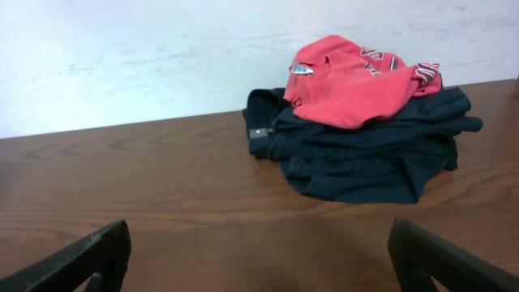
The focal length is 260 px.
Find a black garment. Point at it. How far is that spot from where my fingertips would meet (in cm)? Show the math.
Where the fingertips would meet: pixel (256, 241), depth ≈ 9.5 cm
Black garment: pixel (371, 163), depth ≈ 35.2 cm
Forward = object depth - fingertip depth = 35.2 - 9.5 = 25.7 cm
Right of the fingertips ≈ 15.4 cm
Down from the fingertips ≈ -1.0 cm
Total distance = sqrt(forward^2 + right^2 + down^2) = sqrt(25.7^2 + 15.4^2 + (-1.0)^2) = 30.0 cm
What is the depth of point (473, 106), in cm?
49.4
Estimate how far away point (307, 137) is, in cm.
35.5
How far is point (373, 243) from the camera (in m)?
0.275
